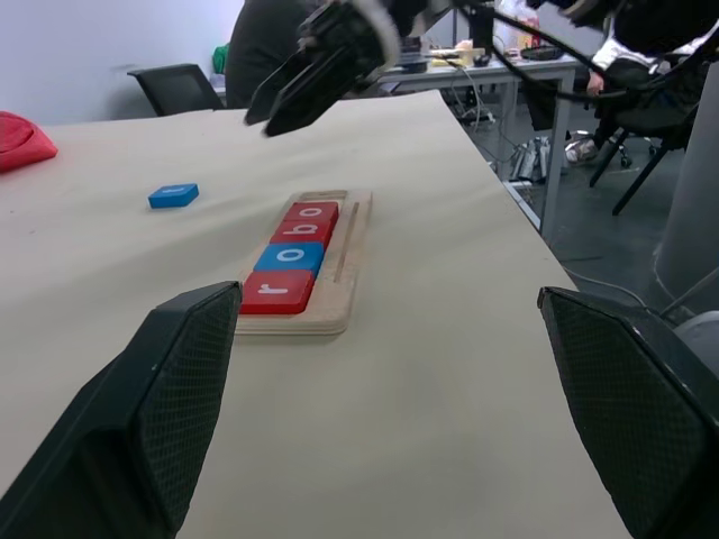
From where the picture was taken, the tray at (343, 286) is about 205mm away.
The camera sees the point at (156, 444) at a depth of 61mm.
The actual distance between the point at (434, 264) and the tray at (343, 286) is close to 56mm.
